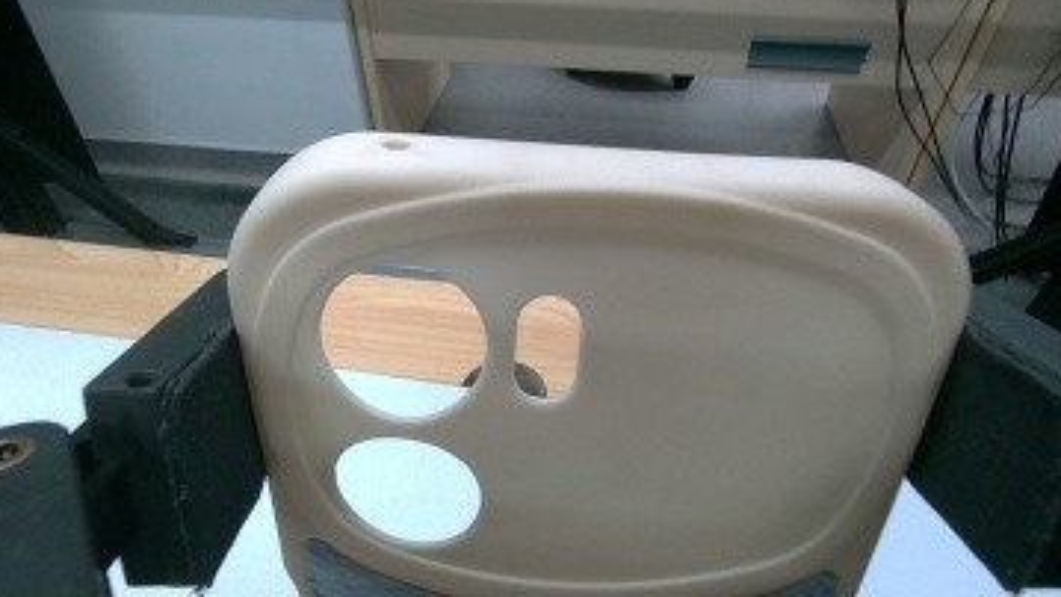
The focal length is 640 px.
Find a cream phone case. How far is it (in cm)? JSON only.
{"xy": [713, 376], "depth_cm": 7.1}
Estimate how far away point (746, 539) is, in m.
0.079
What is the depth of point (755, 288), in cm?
6.7
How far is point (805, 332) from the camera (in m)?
0.068
